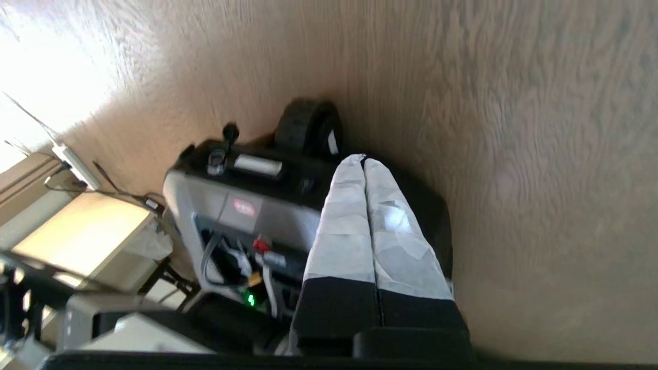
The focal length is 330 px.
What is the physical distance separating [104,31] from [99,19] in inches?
0.88

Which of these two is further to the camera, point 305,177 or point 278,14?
point 278,14

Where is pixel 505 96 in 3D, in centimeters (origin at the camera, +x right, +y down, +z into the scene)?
(24.2, -12.5, 45.7)

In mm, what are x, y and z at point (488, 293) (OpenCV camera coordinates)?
(375, 252, 783)

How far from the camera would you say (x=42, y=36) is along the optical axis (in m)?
0.764

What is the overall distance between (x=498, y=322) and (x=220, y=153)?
31.75 inches

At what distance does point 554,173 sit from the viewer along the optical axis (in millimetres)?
509

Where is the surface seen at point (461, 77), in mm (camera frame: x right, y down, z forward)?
(184, -153, 463)

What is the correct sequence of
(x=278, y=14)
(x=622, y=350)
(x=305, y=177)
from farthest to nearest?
(x=622, y=350), (x=278, y=14), (x=305, y=177)

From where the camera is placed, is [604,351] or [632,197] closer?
[632,197]

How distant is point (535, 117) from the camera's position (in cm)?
46.0

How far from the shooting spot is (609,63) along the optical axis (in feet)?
1.260

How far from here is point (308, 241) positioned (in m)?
0.420

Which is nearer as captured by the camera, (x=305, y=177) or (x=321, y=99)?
(x=305, y=177)

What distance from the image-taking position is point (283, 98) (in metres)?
0.614

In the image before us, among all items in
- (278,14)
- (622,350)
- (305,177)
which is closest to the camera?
(305,177)

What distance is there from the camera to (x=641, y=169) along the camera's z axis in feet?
1.483

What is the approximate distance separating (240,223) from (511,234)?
499 mm

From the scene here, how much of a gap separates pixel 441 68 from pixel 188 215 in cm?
43.1

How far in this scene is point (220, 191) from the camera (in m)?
0.429

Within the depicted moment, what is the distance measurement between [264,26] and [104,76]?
0.499 meters

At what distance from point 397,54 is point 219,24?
30.6 cm

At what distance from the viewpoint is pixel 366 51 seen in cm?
49.1
